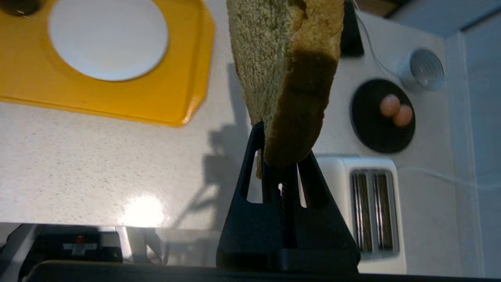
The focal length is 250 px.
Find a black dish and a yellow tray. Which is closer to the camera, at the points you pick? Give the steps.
Black dish: pixel (368, 129), depth ≈ 59.1 cm
Yellow tray: pixel (117, 98), depth ≈ 47.2 cm
Depths: 47.2 < 59.1
Answer: yellow tray
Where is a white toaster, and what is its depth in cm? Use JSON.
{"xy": [372, 207], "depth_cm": 42.3}
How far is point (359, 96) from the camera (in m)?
0.60
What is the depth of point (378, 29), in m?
0.68
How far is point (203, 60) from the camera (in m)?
0.51
